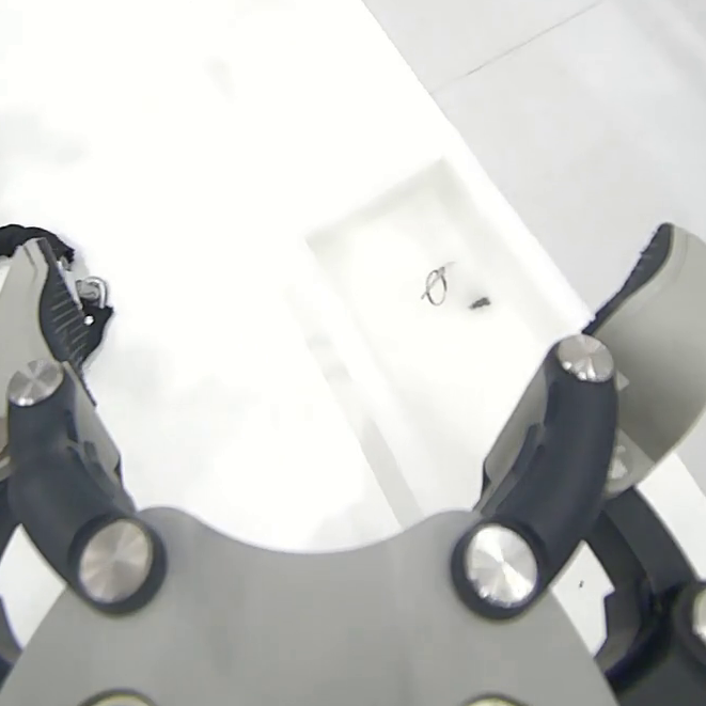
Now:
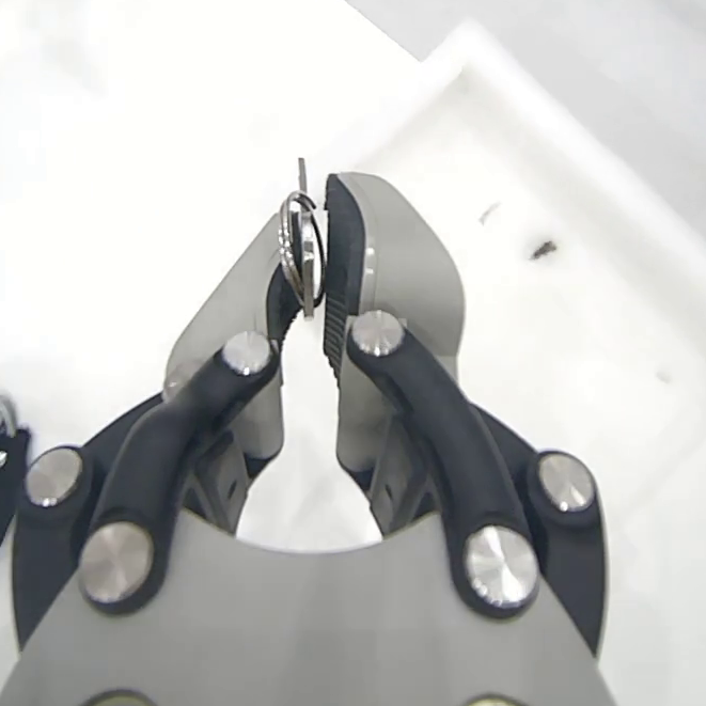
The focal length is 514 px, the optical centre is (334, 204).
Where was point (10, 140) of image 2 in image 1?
[164, 115]
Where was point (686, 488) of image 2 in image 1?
hidden
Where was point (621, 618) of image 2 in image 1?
hidden
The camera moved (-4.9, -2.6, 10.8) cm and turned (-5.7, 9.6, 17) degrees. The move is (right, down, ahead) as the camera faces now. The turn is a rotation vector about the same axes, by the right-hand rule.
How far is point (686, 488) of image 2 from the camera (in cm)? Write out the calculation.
Same point in image 1: hidden, so can't triangulate
Estimated depth ≈ 27.6 cm
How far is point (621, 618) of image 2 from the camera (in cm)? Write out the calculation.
Same point in image 1: hidden, so can't triangulate
Estimated depth ≈ 26.6 cm
